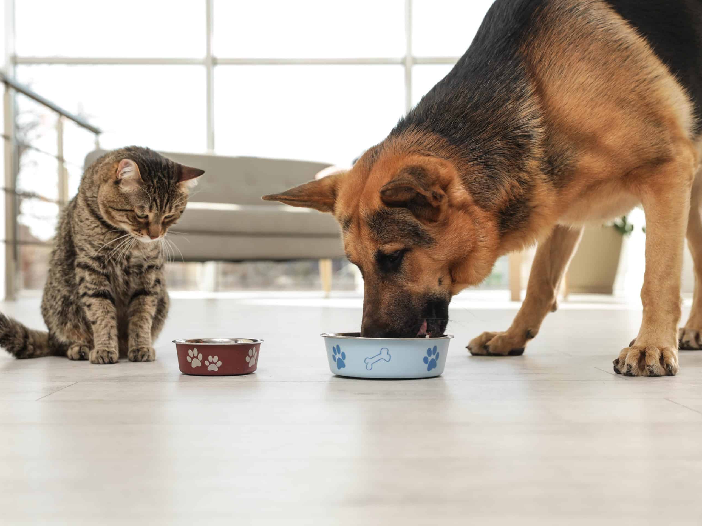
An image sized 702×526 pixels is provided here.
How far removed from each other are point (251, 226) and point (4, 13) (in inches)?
193

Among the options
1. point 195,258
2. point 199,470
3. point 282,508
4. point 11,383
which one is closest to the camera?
point 282,508

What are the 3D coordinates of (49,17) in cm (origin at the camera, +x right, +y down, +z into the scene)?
(-377, -307, 863)

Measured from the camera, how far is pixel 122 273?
2.15 meters

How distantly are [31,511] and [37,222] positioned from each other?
6.80 metres

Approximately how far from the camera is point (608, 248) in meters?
6.48

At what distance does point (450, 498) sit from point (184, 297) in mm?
6515

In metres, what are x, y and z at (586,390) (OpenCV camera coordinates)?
(0.48, 0.26, 1.44)

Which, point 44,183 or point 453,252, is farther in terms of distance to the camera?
point 44,183

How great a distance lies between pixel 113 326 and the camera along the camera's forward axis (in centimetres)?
209

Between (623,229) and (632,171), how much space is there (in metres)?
4.81

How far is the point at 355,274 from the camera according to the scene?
27.8ft

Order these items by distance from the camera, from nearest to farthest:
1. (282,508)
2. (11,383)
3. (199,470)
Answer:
(282,508) → (199,470) → (11,383)

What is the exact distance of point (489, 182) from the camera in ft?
5.79

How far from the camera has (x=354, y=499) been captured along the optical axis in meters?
0.73

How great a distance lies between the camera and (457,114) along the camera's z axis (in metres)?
1.84

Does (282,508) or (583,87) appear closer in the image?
(282,508)

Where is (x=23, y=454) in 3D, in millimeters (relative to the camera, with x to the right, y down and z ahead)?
(-432, 253, 913)

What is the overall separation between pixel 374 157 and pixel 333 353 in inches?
20.8

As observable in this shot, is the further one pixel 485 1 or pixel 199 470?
pixel 485 1

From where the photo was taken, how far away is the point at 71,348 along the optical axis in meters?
2.11

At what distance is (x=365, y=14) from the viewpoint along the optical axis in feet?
29.3

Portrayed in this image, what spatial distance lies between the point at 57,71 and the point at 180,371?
8.03 meters
